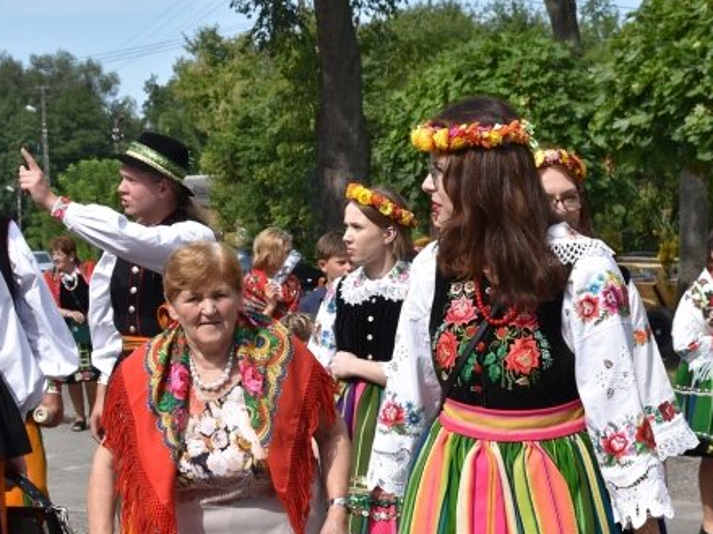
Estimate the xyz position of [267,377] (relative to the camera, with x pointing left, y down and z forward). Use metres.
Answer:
(0.25, 0.31, 4.61)

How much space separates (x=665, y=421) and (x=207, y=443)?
1337 mm

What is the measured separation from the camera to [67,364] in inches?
216

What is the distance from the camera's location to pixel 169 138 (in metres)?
6.54

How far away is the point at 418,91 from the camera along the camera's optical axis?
66.7 feet

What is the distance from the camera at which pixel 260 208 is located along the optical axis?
46626 mm

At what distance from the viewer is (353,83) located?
1671cm

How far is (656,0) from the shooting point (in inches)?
573

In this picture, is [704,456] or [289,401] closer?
[289,401]

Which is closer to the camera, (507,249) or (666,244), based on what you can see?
(507,249)

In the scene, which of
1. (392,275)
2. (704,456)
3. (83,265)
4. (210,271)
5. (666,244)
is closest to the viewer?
(210,271)

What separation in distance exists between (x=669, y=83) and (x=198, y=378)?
10033 mm

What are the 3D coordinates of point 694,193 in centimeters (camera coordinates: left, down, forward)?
(-417, -90, 1993)

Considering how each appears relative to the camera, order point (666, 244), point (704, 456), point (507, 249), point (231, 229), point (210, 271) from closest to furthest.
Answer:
1. point (507, 249)
2. point (210, 271)
3. point (704, 456)
4. point (666, 244)
5. point (231, 229)

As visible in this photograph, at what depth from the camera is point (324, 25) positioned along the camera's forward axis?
1674 centimetres

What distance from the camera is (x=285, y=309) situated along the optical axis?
8.23 meters

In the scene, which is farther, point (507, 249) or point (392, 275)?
point (392, 275)

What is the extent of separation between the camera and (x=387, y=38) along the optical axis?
70.9ft

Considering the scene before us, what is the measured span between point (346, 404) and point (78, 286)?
1027 cm

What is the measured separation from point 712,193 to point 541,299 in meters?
12.0

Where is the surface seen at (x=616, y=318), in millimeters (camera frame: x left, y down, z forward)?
(-600, 120, 3740)

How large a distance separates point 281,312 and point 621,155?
756 centimetres

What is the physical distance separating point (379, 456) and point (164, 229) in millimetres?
2182
